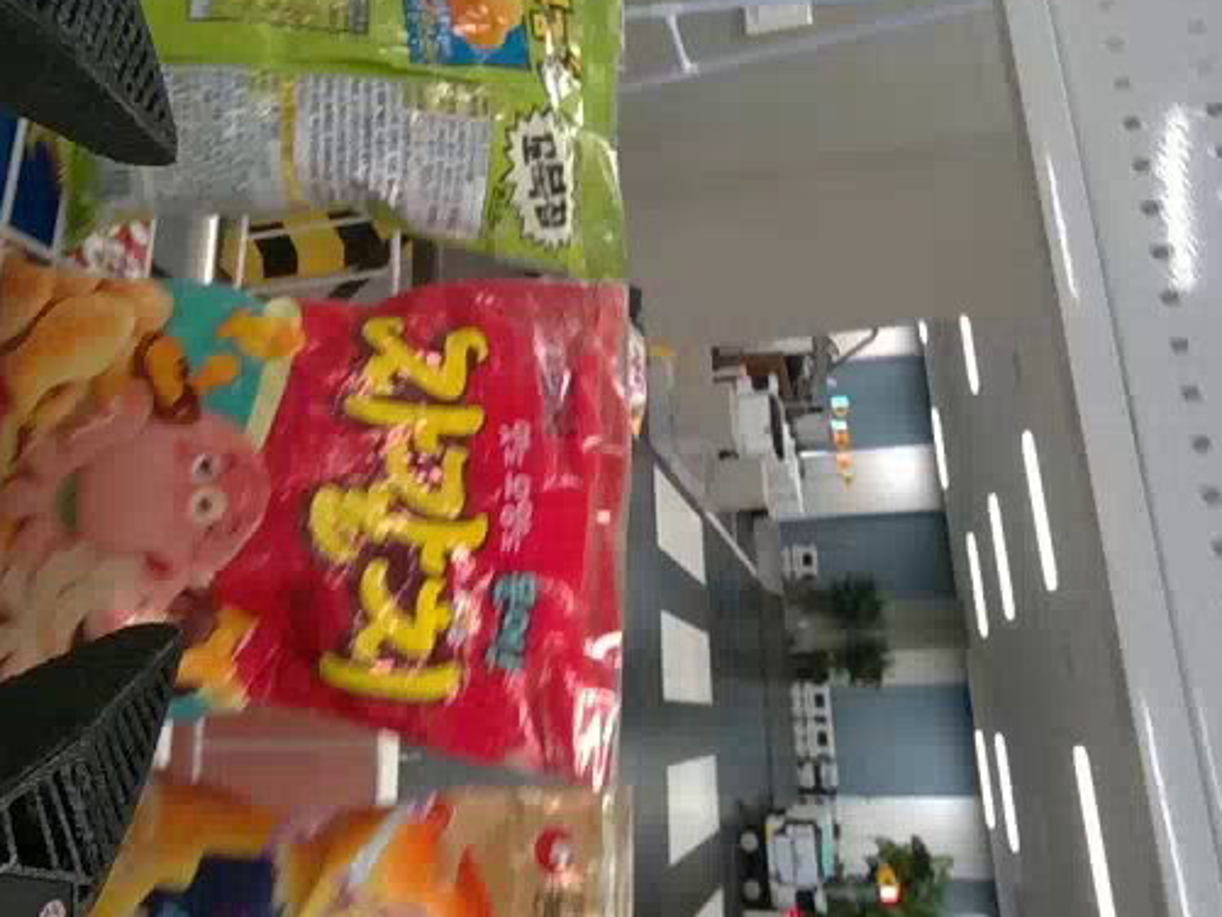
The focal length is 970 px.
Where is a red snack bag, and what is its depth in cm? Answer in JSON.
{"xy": [367, 498], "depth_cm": 29.8}
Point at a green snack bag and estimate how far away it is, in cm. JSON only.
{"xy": [401, 54], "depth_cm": 36.3}
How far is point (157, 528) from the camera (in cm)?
28.4
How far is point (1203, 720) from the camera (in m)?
0.27
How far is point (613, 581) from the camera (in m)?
0.34
